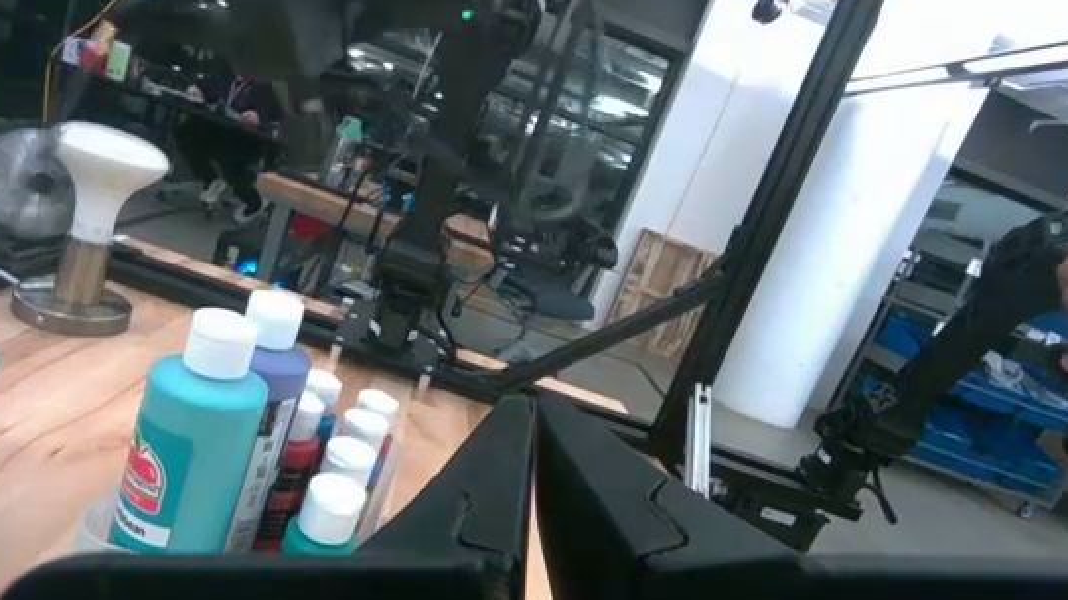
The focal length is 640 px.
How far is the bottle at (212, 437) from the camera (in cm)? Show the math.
Actual size ≈ 4.8 cm
Edges: (139, 419), (252, 448)
Size in the image = sqrt((252 - 139)^2 + (448 - 419)^2) = 117 px
Depth = focal length * actual size / size in the image = 640 * 4.8 / 117 = 26.3 cm
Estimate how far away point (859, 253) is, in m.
3.470
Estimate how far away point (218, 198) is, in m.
3.628
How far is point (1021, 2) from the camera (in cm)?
276.4
